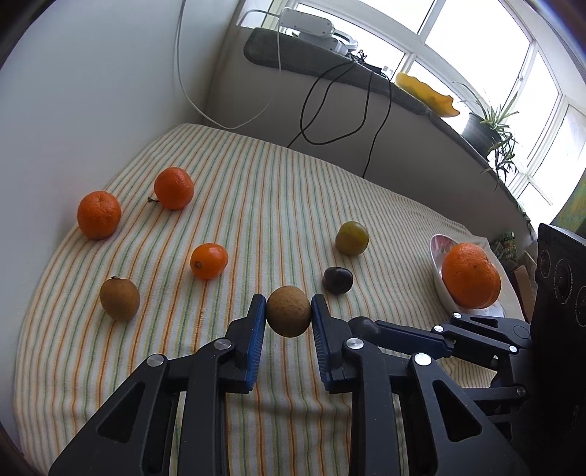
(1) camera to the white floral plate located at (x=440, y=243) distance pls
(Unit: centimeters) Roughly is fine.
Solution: The camera is 27 cm from the white floral plate located at (x=440, y=243).
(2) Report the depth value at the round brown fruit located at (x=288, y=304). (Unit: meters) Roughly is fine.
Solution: About 0.11 m from the camera.
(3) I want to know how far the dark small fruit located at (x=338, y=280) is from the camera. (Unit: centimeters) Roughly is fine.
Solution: The camera is 17 cm from the dark small fruit located at (x=338, y=280).
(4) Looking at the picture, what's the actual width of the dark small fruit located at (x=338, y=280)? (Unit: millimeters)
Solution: Somewhere near 25 mm.
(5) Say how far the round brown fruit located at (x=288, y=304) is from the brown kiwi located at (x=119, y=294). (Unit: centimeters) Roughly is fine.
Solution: Roughly 9 cm.
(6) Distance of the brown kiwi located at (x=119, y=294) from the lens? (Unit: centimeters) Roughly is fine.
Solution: Maybe 10 cm.
